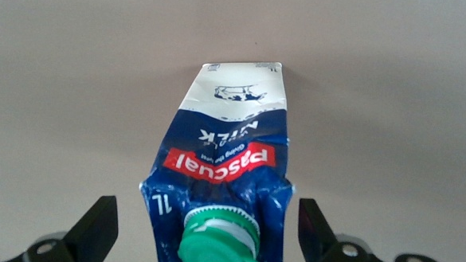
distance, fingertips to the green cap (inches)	2.1
